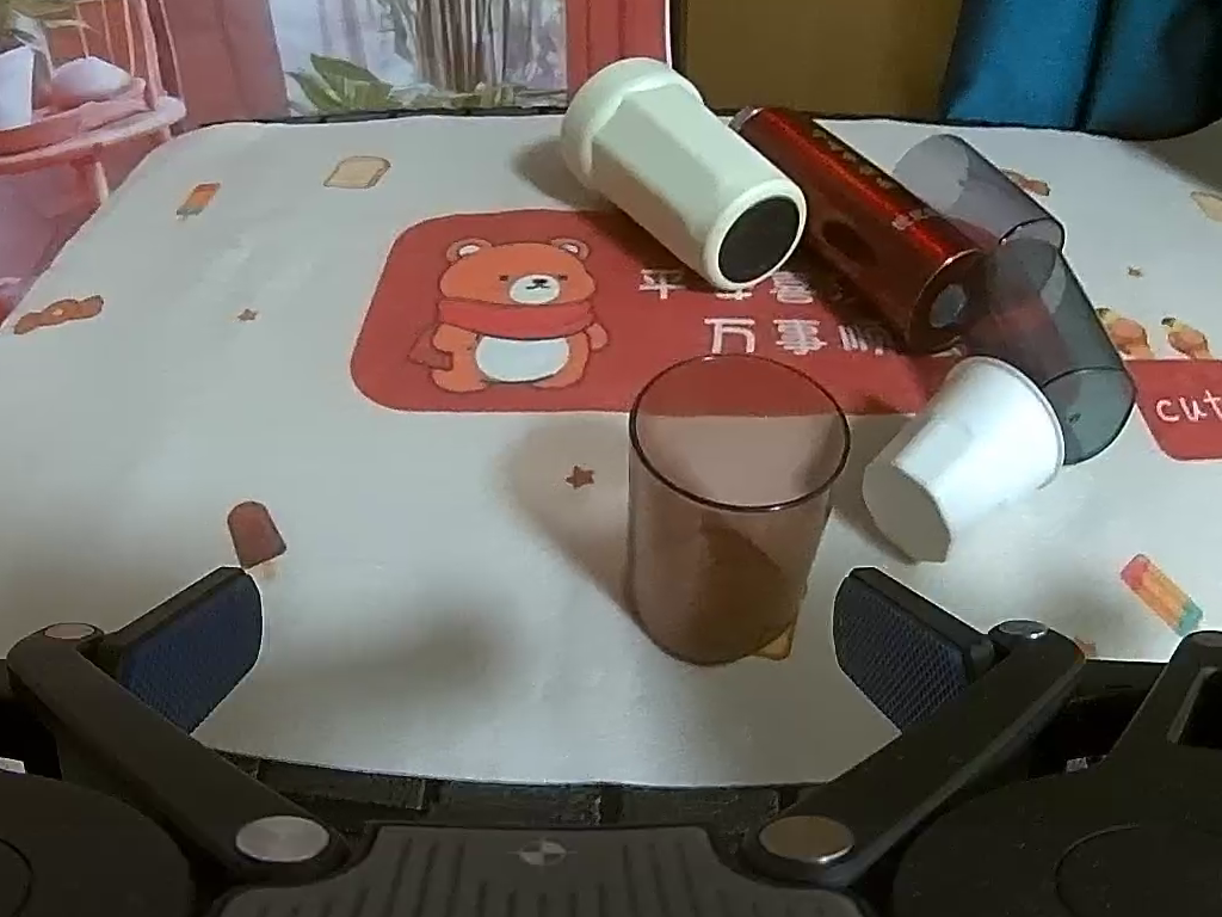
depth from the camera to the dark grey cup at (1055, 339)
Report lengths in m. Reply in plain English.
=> Along the camera's viewing axis, the dark grey cup at (1055, 339) is 0.340 m out.
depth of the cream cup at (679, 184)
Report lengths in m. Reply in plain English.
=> Along the camera's viewing axis, the cream cup at (679, 184) is 0.449 m out.
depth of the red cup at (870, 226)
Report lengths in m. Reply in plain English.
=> Along the camera's viewing axis, the red cup at (870, 226) is 0.432 m out.
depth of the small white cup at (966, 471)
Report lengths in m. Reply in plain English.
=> Along the camera's viewing axis, the small white cup at (966, 471) is 0.304 m out.
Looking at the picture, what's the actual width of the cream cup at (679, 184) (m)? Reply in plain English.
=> The span of the cream cup at (679, 184) from edge to edge is 0.074 m.
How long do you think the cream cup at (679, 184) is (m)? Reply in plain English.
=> Measured end to end, the cream cup at (679, 184) is approximately 0.153 m.
